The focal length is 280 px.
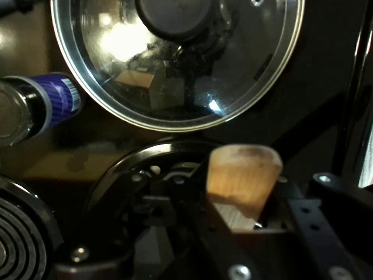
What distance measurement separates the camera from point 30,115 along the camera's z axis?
0.182 m

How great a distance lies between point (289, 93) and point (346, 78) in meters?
0.053

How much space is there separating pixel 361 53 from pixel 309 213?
24.0 cm

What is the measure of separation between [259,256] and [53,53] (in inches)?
10.69

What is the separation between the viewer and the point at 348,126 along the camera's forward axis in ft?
0.973

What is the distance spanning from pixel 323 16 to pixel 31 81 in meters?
0.255

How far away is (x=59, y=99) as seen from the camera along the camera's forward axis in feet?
0.733

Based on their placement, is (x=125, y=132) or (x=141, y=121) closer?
(x=141, y=121)

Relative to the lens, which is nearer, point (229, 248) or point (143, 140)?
point (229, 248)

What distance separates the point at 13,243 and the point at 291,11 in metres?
0.371

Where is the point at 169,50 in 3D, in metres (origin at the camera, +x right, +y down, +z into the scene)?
(-0.017, -0.086, 0.274)

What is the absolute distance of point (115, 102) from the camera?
0.279m

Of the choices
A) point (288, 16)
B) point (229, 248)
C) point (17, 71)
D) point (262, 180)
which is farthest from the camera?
point (17, 71)

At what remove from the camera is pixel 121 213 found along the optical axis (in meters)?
0.102

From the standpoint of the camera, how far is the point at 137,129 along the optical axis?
29.6cm

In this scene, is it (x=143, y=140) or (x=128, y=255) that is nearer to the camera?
(x=128, y=255)

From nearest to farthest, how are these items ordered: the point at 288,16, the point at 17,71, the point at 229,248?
the point at 229,248 → the point at 288,16 → the point at 17,71

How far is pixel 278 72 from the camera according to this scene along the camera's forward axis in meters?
0.254

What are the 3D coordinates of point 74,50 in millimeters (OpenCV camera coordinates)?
(-106, -84, 264)

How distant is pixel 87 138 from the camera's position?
29.9 centimetres

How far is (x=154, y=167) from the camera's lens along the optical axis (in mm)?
305

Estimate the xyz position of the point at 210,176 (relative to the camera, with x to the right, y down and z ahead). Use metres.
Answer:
(0.010, 0.016, 0.123)

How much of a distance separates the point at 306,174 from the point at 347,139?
0.175 feet
